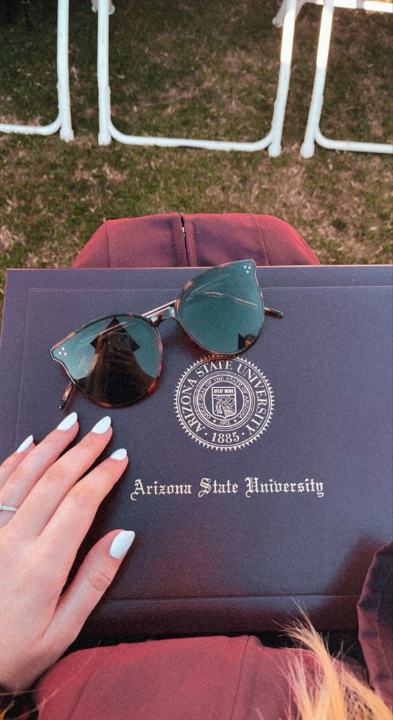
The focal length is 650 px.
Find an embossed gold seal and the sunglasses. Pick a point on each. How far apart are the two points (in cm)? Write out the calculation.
Embossed gold seal: pixel (224, 403), depth ≈ 40.4 cm
Sunglasses: pixel (138, 340), depth ≈ 40.9 cm
Gap across the image ≈ 6.6 cm
Depth gap = 40.9 - 40.4 = 0.5 cm
Total distance = sqrt(gap across the image^2 + depth gap^2) = sqrt(6.6^2 + 0.5^2) = 6.6 cm
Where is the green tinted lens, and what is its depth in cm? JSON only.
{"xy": [113, 359], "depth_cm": 40.9}
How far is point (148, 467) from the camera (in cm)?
39.4
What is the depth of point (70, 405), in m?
0.404
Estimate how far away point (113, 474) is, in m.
0.384
